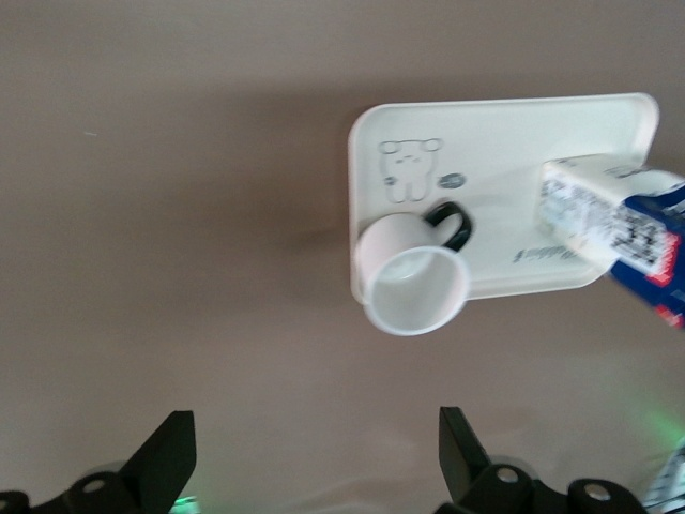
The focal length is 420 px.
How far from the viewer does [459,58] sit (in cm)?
35.7

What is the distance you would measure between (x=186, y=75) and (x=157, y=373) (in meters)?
0.328

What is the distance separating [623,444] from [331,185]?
0.684 metres

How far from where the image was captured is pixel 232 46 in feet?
1.078

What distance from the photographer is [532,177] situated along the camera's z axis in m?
0.422

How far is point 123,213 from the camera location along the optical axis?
0.382 m

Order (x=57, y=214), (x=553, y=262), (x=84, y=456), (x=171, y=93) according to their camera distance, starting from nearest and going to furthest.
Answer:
(x=171, y=93) < (x=57, y=214) < (x=553, y=262) < (x=84, y=456)

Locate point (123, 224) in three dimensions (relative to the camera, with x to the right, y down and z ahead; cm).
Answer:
(-20.9, -3.5, 38.7)

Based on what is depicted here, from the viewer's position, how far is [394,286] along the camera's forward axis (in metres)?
0.459

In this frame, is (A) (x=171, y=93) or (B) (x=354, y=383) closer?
(A) (x=171, y=93)

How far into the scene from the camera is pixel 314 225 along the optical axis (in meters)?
0.417

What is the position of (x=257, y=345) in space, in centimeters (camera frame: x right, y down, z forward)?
(-10.2, 9.7, 48.0)

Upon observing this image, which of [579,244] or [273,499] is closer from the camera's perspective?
[579,244]

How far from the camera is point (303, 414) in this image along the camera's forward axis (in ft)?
1.797

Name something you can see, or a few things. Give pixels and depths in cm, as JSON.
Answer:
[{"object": "printed white panel", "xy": [599, 220], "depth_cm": 36.0}]

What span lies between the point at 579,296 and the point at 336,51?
40.7 centimetres

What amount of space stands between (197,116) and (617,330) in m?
0.573

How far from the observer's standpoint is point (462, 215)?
1.347 feet
